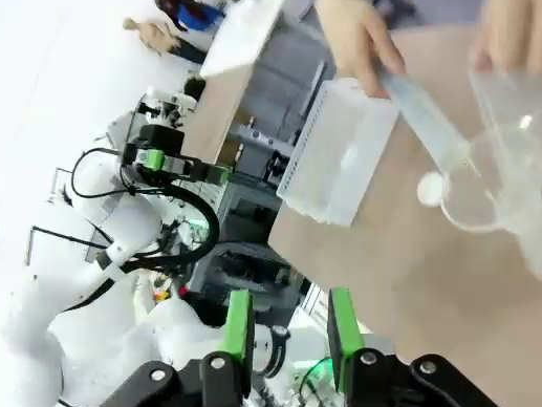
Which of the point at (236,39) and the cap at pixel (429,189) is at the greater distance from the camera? The point at (236,39)
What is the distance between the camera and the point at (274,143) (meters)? 1.89 m
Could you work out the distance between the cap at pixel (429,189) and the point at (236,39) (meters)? 1.76 m
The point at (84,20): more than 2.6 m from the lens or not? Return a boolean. True
